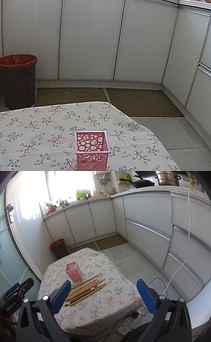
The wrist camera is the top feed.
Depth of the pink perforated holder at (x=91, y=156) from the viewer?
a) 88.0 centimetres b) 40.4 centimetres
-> b
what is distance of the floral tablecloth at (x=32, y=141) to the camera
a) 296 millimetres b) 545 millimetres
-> b
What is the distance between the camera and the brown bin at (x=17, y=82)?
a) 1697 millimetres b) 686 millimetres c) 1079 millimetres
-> c
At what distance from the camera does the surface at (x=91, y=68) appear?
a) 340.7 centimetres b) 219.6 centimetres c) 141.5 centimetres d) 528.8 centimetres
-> c
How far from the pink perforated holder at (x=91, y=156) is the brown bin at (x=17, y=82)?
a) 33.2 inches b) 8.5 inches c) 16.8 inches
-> a
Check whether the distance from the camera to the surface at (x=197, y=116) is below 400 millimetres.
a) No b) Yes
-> a
